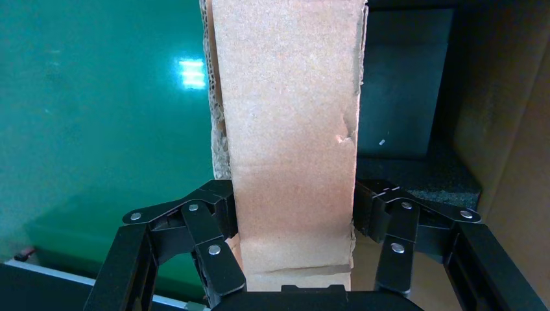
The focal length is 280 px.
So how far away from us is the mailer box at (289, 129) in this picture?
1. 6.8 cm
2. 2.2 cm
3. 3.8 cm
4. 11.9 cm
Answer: 4
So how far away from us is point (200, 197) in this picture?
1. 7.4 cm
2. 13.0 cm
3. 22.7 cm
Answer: 2
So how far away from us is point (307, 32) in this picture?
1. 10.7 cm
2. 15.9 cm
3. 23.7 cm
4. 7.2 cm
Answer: 1
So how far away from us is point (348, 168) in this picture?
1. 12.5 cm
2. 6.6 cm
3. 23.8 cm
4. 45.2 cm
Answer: 1
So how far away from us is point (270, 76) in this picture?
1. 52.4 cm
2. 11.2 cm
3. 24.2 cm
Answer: 2
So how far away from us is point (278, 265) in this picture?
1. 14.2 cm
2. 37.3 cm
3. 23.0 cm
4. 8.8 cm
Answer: 1
